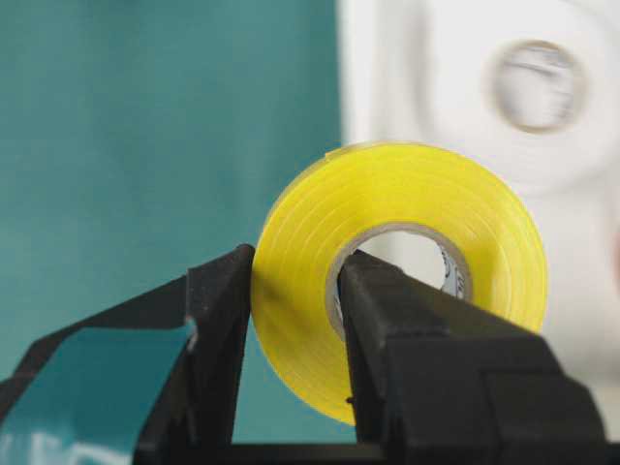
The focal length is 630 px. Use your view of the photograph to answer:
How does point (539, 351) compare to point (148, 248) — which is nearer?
point (539, 351)

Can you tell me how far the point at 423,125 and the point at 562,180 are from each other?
6.0 cm

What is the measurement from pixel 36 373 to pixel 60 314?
164 millimetres

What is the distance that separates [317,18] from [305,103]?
0.037 metres

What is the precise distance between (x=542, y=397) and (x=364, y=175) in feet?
0.219

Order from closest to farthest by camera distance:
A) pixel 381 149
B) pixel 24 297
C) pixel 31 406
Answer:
pixel 31 406, pixel 381 149, pixel 24 297

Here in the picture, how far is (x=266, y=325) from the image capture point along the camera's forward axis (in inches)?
5.39

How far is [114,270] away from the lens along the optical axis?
0.237m

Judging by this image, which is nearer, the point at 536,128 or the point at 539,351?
the point at 539,351

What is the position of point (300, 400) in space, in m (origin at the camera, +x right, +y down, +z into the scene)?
(-0.002, 0.059, 0.233)

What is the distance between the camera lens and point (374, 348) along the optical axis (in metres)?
0.100

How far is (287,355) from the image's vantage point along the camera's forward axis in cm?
13.8

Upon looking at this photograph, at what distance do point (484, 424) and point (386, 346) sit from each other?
0.77 inches

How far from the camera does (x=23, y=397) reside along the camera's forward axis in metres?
0.078

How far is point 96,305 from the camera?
23.4 centimetres

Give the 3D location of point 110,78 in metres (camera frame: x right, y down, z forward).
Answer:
(-0.077, -0.064, 0.249)

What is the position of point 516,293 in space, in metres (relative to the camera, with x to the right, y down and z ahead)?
(0.046, 0.011, 0.137)

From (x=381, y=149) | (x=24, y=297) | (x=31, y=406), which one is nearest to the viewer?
(x=31, y=406)

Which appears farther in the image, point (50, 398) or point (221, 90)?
point (221, 90)

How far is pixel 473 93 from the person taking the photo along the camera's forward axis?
253 mm

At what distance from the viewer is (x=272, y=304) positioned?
0.136 m

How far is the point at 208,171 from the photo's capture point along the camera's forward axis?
0.245 metres

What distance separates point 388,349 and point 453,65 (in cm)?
19.3
